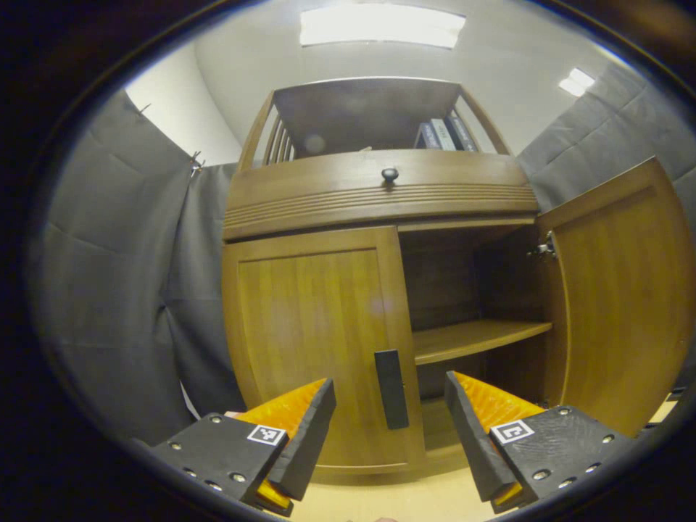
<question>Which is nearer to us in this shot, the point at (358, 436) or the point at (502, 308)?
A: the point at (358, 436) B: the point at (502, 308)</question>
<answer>A</answer>
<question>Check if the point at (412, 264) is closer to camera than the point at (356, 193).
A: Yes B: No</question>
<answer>B</answer>
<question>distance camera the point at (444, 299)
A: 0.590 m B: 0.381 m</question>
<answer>A</answer>
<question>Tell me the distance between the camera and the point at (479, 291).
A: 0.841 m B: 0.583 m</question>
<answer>B</answer>
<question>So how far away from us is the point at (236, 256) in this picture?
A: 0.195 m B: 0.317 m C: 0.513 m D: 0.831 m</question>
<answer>B</answer>
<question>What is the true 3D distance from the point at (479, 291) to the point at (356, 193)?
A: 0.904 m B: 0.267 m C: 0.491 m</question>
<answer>C</answer>
